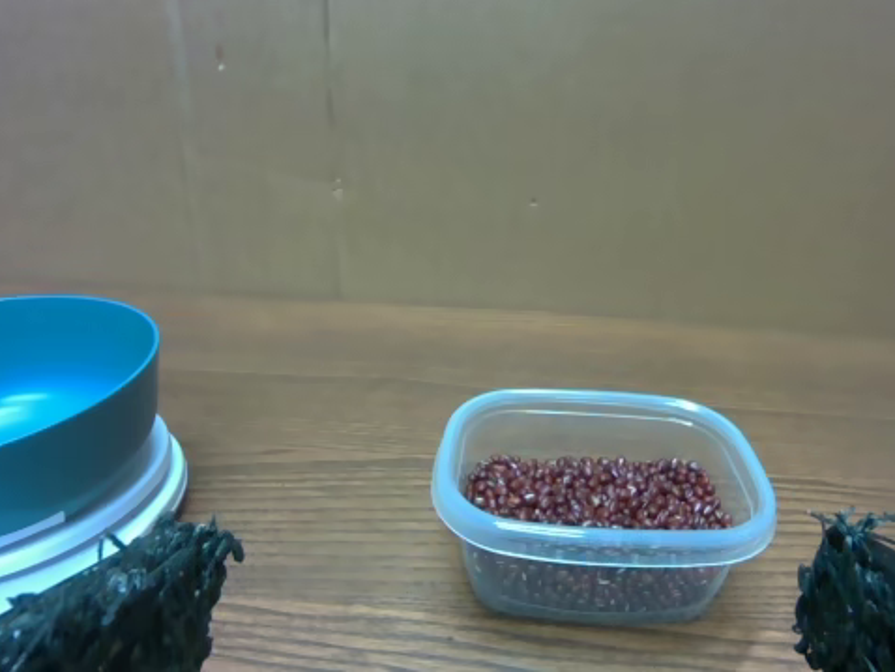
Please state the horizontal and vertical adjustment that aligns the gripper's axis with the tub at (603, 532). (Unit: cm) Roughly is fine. 3 right, 11 down
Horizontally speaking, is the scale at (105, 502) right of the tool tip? No
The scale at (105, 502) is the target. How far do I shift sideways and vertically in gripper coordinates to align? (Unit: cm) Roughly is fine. 20 left, 13 down
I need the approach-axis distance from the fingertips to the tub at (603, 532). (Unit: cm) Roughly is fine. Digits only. 12
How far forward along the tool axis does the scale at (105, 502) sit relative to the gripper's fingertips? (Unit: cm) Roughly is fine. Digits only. 16
